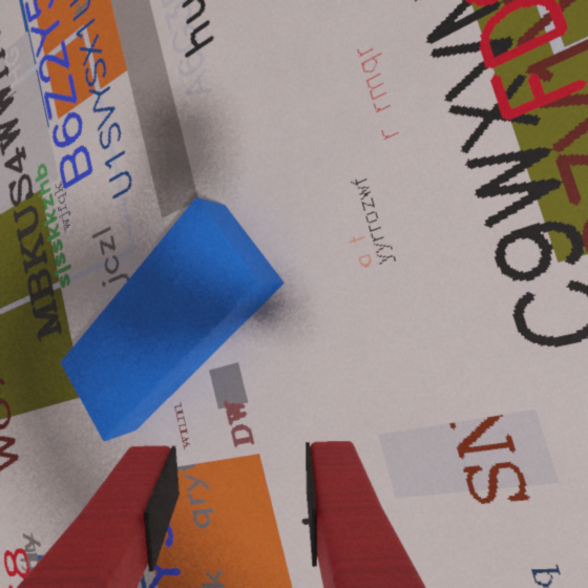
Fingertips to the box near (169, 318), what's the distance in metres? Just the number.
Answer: 0.125
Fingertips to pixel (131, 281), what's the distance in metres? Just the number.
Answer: 0.148
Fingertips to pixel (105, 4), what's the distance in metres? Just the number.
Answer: 0.275
